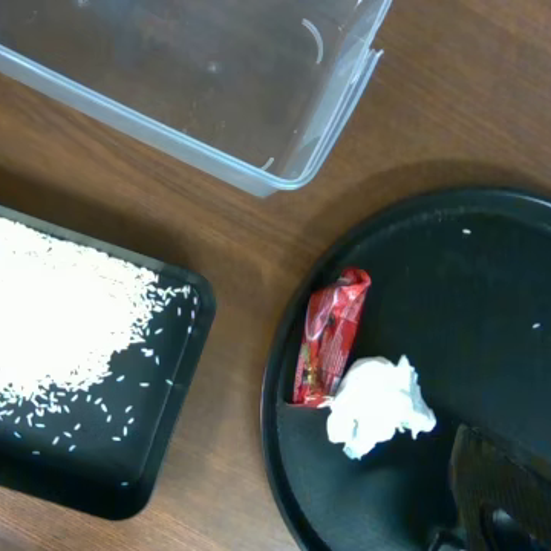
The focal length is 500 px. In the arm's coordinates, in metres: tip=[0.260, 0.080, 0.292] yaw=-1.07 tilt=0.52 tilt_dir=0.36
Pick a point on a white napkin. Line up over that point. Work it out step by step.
White napkin: pixel (377, 404)
Where the gripper would land: (183, 339)
Gap right in the image ~ 0.145 m
Gap up in the image ~ -0.046 m
Image right, in the arm's axes = (cos(yaw), sin(yaw)) = (cos(-1.07), sin(-1.07)) = (0.480, -0.877)
Image up, in the arm's axes = (-sin(yaw), cos(yaw)) = (0.877, 0.480)
Move = gap right * image right + gap up * image up = 0.145 * (0.480, -0.877) + (-0.046) * (0.877, 0.480) = (0.029, -0.149) m
Goal = tip + move = (0.260, 0.080) + (0.029, -0.149) = (0.289, -0.069) m
Length of the move = sqrt(0.029**2 + (-0.149)**2) = 0.152 m
Lined up to begin with (within 0.02 m)? 0.152 >= 0.02, so no
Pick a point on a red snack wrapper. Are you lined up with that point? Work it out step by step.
Red snack wrapper: pixel (337, 300)
Where the gripper would land: (183, 339)
Gap right in the image ~ 0.114 m
Gap up in the image ~ 0.031 m
Image right, in the arm's axes = (cos(yaw), sin(yaw)) = (cos(-1.07), sin(-1.07)) = (0.480, -0.877)
Image up, in the arm's axes = (-sin(yaw), cos(yaw)) = (0.877, 0.480)
Move = gap right * image right + gap up * image up = 0.114 * (0.480, -0.877) + 0.031 * (0.877, 0.480) = (0.082, -0.085) m
Goal = tip + move = (0.260, 0.080) + (0.082, -0.085) = (0.342, -0.005) m
Length of the move = sqrt(0.082**2 + (-0.085)**2) = 0.118 m
Lined up (within 0.02 m)? 0.118 >= 0.02, so no
